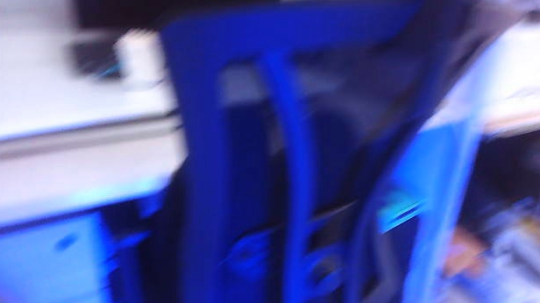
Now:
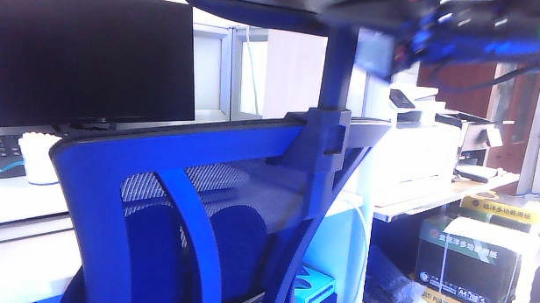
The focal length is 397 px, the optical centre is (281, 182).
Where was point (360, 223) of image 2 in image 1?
[459, 141]
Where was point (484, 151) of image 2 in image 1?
out of view
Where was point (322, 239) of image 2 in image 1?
[412, 157]
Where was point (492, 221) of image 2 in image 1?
out of view
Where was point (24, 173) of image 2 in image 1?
[122, 77]
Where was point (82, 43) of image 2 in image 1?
out of view
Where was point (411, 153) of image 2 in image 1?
[528, 63]
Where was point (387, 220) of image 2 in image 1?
[491, 138]
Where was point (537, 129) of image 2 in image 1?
out of view
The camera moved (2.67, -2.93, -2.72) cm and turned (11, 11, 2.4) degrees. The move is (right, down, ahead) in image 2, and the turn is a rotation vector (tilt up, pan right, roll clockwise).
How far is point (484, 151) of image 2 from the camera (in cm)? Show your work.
In image 1: out of view, so can't triangulate
Depth ≈ 180.7 cm
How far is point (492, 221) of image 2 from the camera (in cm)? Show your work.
In image 1: out of view, so can't triangulate
Depth ≈ 171.8 cm
